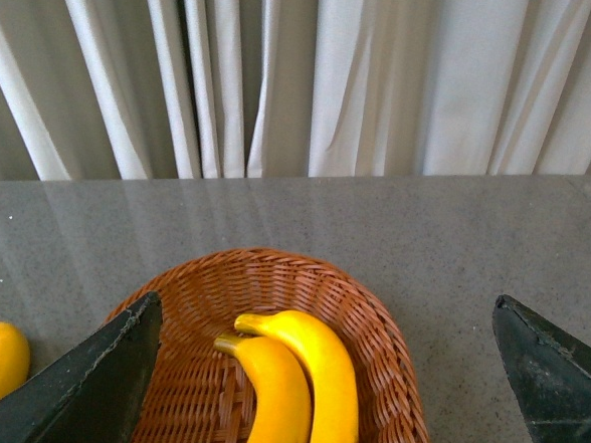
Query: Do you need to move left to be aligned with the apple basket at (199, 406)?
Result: yes
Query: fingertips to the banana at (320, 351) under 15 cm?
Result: no
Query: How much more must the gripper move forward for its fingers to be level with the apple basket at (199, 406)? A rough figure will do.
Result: The forward distance from the fingertips along the gripper's axis to the apple basket at (199, 406) is 5 in.
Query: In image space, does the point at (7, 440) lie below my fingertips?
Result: Yes.
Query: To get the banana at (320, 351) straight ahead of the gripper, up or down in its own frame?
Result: In the tool frame, the vertical direction toward the banana at (320, 351) is down.
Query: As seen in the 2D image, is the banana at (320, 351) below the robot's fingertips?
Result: Yes.
